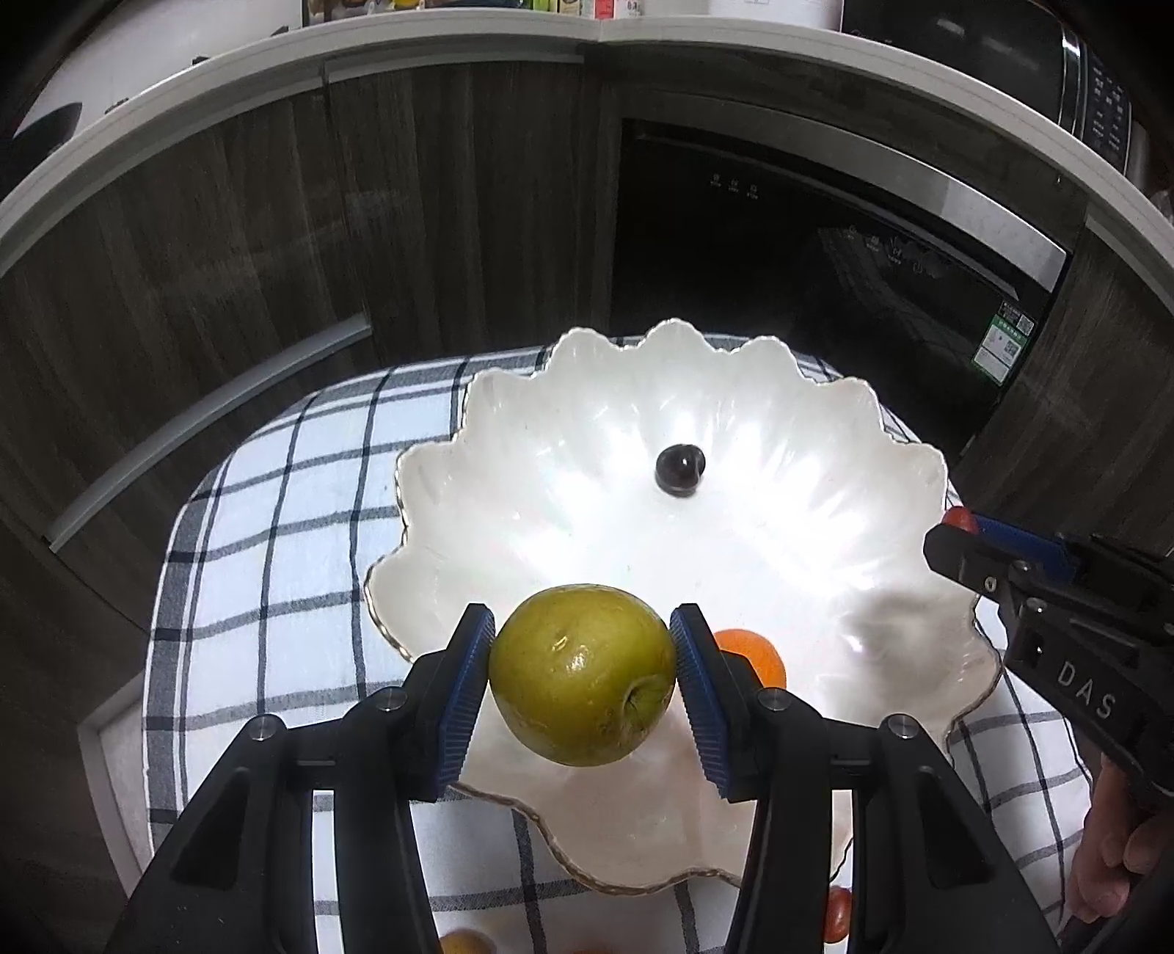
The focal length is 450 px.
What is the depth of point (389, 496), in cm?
25.7
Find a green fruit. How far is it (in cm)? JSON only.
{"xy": [582, 672], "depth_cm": 9.1}
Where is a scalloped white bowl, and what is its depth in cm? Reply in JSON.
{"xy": [799, 382], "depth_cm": 24.9}
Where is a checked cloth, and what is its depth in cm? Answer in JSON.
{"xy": [293, 514], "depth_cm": 24.2}
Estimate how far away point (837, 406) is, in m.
0.238
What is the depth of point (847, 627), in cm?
20.3
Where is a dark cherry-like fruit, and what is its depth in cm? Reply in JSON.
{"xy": [680, 467], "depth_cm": 24.5}
